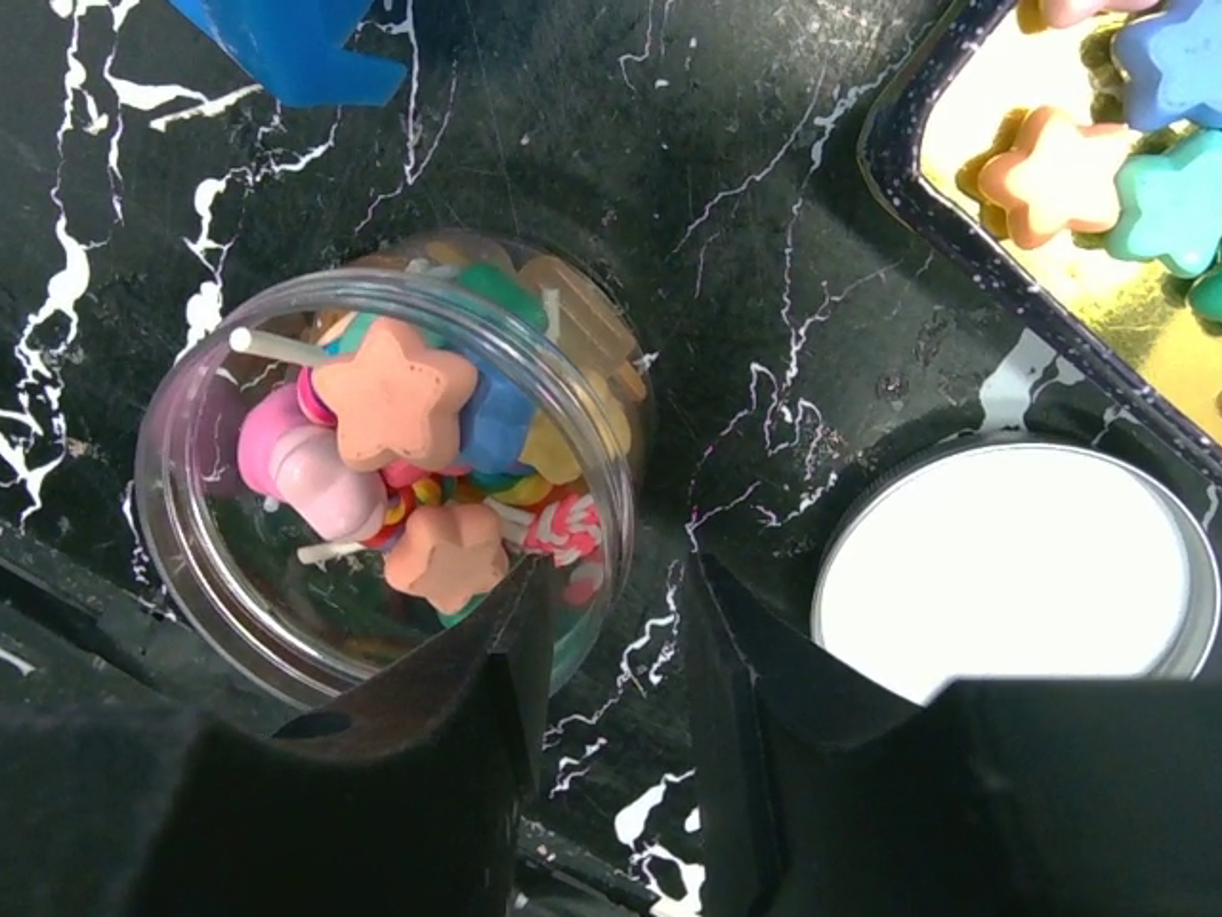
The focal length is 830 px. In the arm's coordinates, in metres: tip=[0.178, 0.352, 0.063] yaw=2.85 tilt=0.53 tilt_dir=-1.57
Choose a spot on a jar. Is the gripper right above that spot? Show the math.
Jar: at (304, 511)
Spot straight below the gripper: (619, 572)
Error right in the image ≈ -0.053 m
Error up in the image ≈ 0.013 m
Image right, in the arm's axes = (cos(yaw), sin(yaw)) = (cos(2.85), sin(2.85)) = (-0.958, 0.287)
Image up, in the arm's axes = (-sin(yaw), cos(yaw)) = (-0.287, -0.958)
Move = error right × image right + error up × image up = -0.053 × (-0.958, 0.287) + 0.013 × (-0.287, -0.958) = (0.047, -0.028) m
Target = tip + move = (0.178, 0.352) + (0.047, -0.028) = (0.225, 0.324) m
Distance to move = √(0.047² + (-0.028)²) = 0.055 m
Lined up (within 0.02 m)? 0.055 ≥ 0.02, so no
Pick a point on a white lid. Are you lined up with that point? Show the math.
White lid: at (1007, 568)
Spot straight below the gripper: (619, 572)
Error right in the image ≈ 0.081 m
Error up in the image ≈ -0.017 m
Image right, in the arm's axes = (cos(yaw), sin(yaw)) = (cos(2.85), sin(2.85)) = (-0.958, 0.287)
Image up, in the arm's axes = (-sin(yaw), cos(yaw)) = (-0.287, -0.958)
Move = error right × image right + error up × image up = 0.081 × (-0.958, 0.287) + (-0.017) × (-0.287, -0.958) = (-0.073, 0.040) m
Target = tip + move = (0.178, 0.352) + (-0.073, 0.040) = (0.105, 0.392) m
Distance to move = √((-0.073)² + 0.040²) = 0.083 m
Lined up (within 0.02 m)? 0.083 ≥ 0.02, so no
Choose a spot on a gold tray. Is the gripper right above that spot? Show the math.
Gold tray: at (1035, 65)
Spot straight below the gripper: (619, 572)
Error right in the image ≈ 0.069 m
Error up in the image ≈ 0.086 m
Image right, in the arm's axes = (cos(yaw), sin(yaw)) = (cos(2.85), sin(2.85)) = (-0.958, 0.287)
Image up, in the arm's axes = (-sin(yaw), cos(yaw)) = (-0.287, -0.958)
Move = error right × image right + error up × image up = 0.069 × (-0.958, 0.287) + 0.086 × (-0.287, -0.958) = (-0.091, -0.063) m
Target = tip + move = (0.178, 0.352) + (-0.091, -0.063) = (0.087, 0.289) m
Distance to move = √((-0.091)² + (-0.063)²) = 0.111 m
Lined up (within 0.02 m)? 0.111 ≥ 0.02, so no
